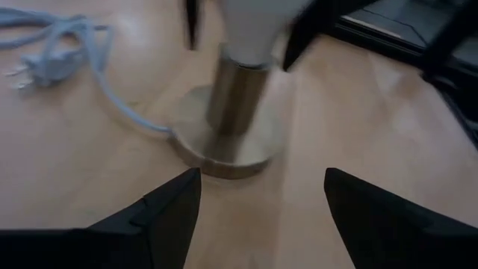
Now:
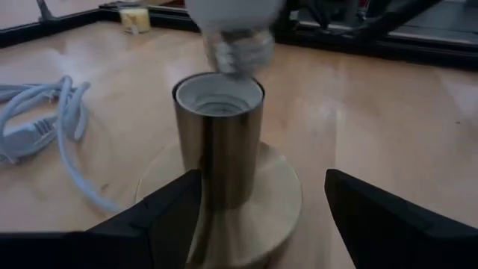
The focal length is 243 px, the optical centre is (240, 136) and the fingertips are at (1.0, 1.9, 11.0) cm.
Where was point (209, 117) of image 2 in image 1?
[241, 70]
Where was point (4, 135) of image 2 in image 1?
[49, 58]
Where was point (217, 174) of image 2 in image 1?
[231, 111]
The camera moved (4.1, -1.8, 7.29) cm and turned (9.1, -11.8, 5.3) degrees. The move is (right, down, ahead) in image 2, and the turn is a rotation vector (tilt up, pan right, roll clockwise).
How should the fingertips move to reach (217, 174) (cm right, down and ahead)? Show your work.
Same point in image 1: (231, 111)
Lens distortion: small
Corrected for the turn = (231, 111) rotated by (-9.1, 11.8, -5.3) degrees = (281, 148)
Shift in x = 281 - 217 = 64 px
Pixels from centre = 281 - 240 = 41 px
Depth = (focal length * move right - pixels from centre * move ahead) / shift = (243 * 4.1 - 41 * 7.29) / 64 = (996.3 - 298.89) / 64 = 697.41 / 64 = 10.9 cm
Right of the camera = (x - centre x) * depth / focal length = (217 - 240) * 10.9 / 243 = -1.0 cm
Down from the camera = (y - centre y) * depth / focal length = (174 - 136) * 10.9 / 243 = 1.7 cm
Offset = (right, down, depth) - fingertips = (-1.0, 1.7, 10.9) - (1.0, 1.9, 11.0) = (-2.0, -0.2, -0.1) cm
Between the fingers? maybe
